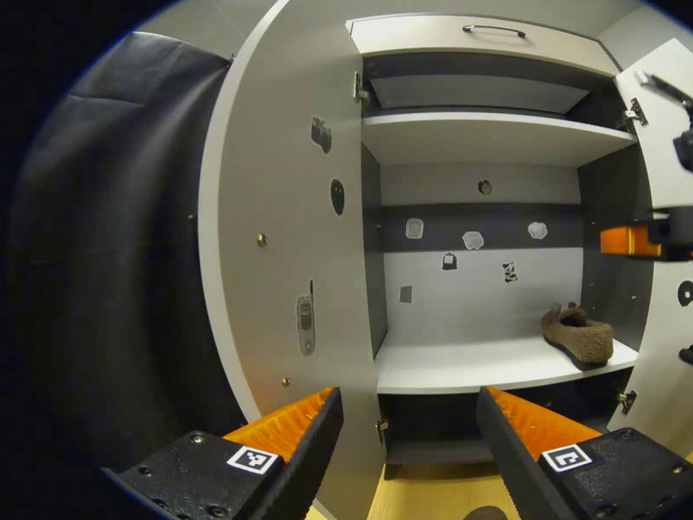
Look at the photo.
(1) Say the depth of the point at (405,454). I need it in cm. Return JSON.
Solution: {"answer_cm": 38.2}
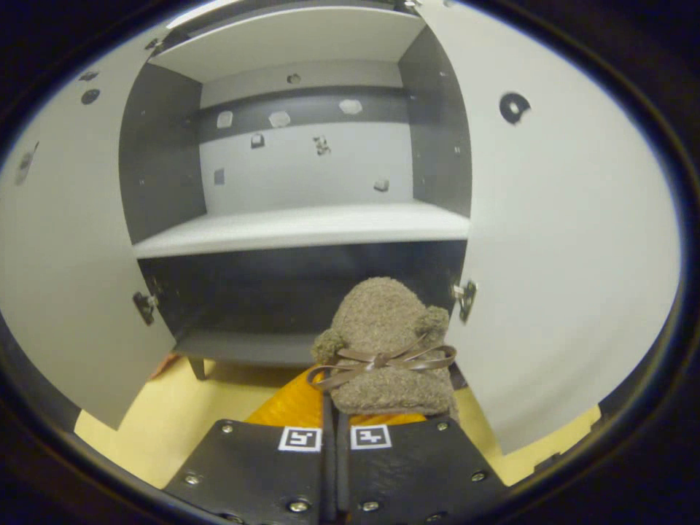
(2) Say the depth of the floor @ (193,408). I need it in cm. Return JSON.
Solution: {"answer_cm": 28.7}
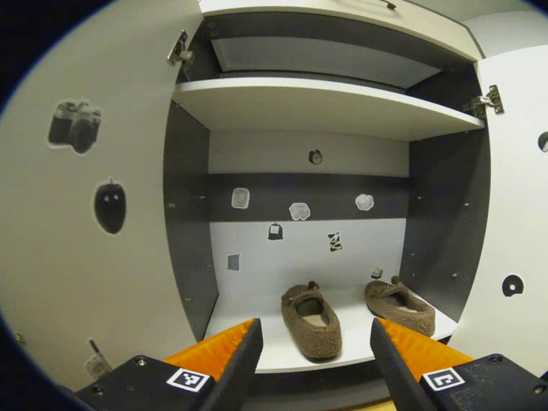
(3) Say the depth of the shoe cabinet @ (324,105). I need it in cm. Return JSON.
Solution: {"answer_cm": 29.1}
